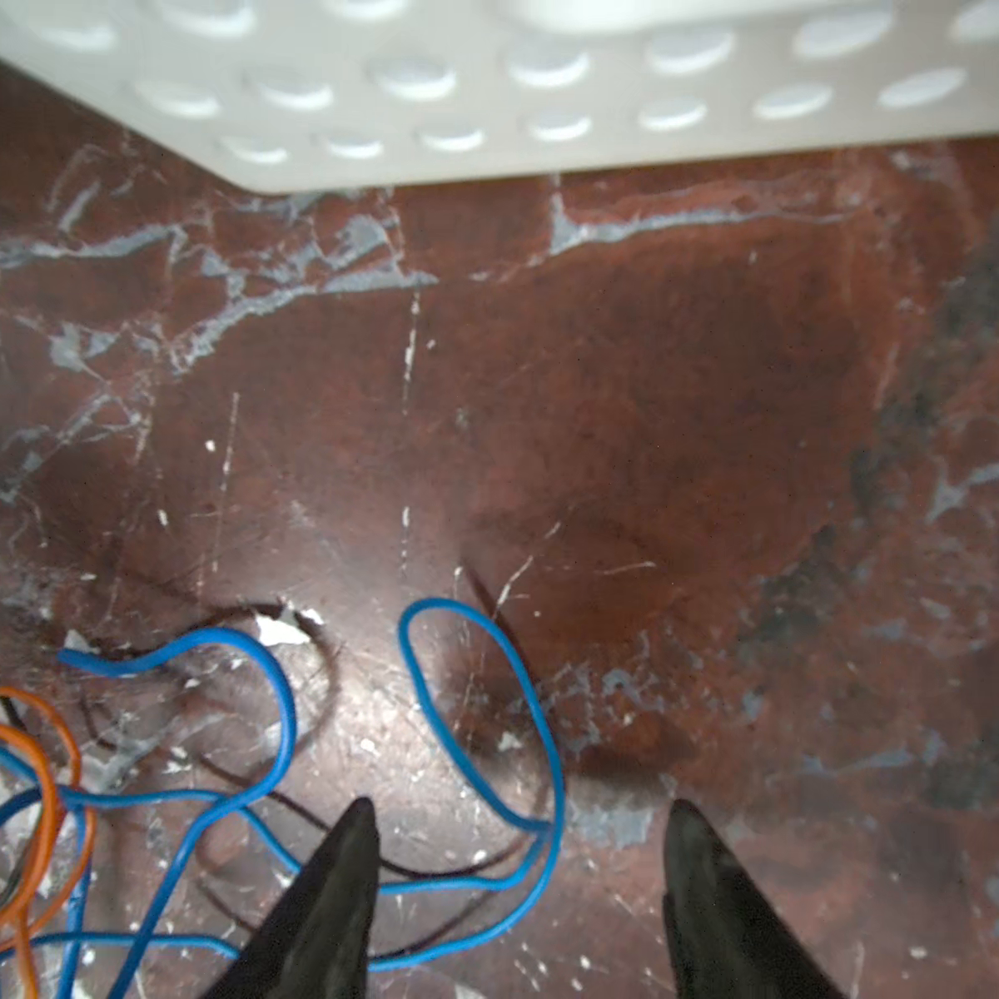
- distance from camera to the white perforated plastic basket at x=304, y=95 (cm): 6.7
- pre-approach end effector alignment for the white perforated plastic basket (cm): 2.4 to the left, 9.8 up
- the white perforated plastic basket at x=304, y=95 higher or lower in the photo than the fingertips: higher
